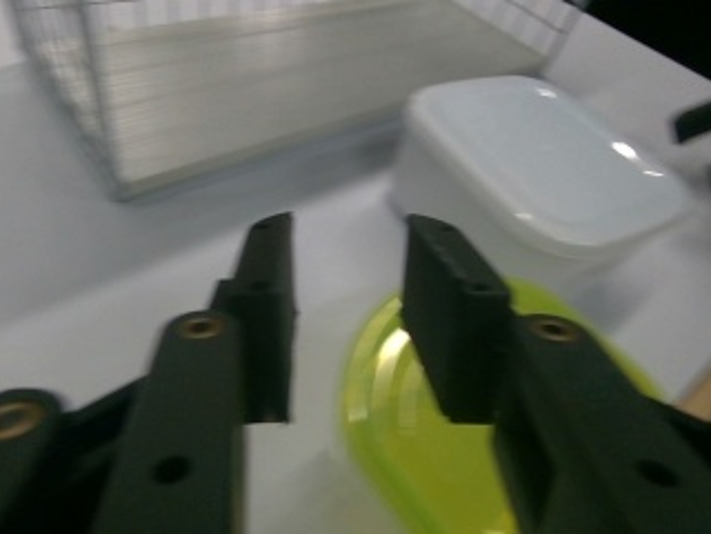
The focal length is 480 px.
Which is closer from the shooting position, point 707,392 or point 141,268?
point 141,268

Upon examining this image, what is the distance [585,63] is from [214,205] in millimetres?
434

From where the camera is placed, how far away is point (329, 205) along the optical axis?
0.28 metres

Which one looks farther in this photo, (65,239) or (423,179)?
(423,179)

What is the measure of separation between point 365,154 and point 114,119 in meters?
0.15

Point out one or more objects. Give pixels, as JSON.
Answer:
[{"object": "lid", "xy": [425, 443]}]

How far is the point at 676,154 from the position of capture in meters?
0.42

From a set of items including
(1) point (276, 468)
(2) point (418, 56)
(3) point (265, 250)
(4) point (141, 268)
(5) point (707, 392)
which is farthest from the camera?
(2) point (418, 56)

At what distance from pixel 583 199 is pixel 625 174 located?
0.04 m

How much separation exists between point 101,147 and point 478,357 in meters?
0.23

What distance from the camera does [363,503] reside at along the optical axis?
178 mm

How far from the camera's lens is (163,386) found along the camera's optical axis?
2.45 inches

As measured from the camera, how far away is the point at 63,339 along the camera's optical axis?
0.624ft

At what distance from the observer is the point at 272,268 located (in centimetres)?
8.8

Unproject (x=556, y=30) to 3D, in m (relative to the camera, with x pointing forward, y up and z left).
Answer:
(0.489, 0.233, -0.197)

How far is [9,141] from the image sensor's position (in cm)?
25.3

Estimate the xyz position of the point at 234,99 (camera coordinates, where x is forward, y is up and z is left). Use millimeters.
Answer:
(300, 106, 77)

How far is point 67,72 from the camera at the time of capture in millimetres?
281
